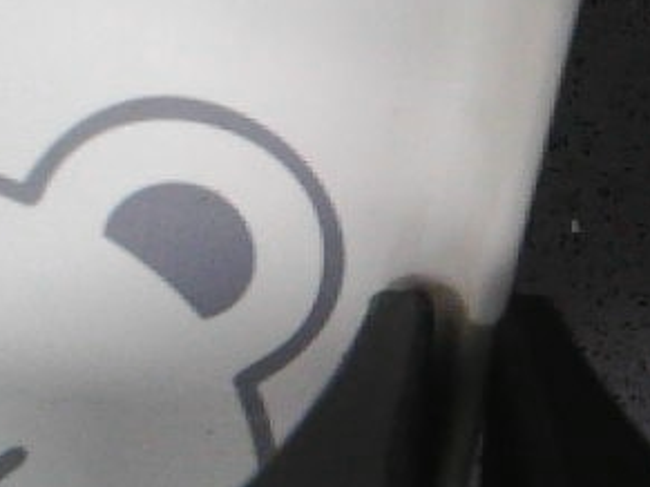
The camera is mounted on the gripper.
As seen in the photo, which lies farther from the camera: point (177, 483) or point (371, 34)?
(a) point (371, 34)
(b) point (177, 483)
Answer:
(b)
How far away from the viewer does point (608, 244) sit?
(a) 236 mm
(b) 423 mm
Answer:
(a)
I'd like the distance from the camera to point (479, 144).
(a) 124 mm
(b) 37 mm
(c) 68 mm
Answer:
(a)
